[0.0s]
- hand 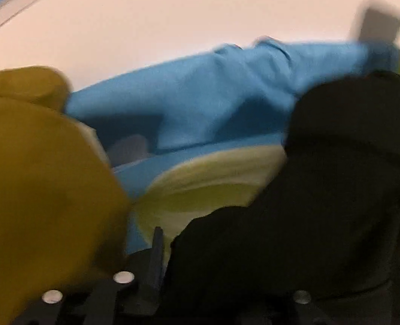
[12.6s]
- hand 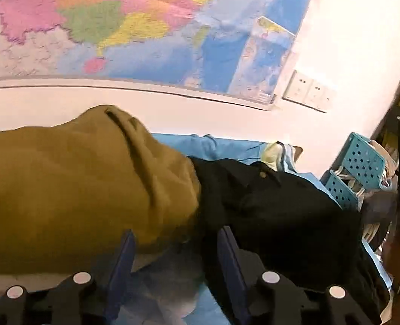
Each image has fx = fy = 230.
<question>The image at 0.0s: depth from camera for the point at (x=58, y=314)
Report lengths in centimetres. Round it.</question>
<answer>approx. 6 cm</answer>
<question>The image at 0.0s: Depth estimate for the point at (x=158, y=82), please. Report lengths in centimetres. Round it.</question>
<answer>approx. 17 cm</answer>
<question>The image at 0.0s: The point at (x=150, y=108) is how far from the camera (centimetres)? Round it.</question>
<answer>approx. 18 cm</answer>
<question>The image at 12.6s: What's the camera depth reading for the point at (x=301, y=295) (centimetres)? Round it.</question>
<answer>approx. 6 cm</answer>
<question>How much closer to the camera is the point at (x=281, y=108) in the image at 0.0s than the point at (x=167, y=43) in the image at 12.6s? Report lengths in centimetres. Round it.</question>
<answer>16 cm</answer>
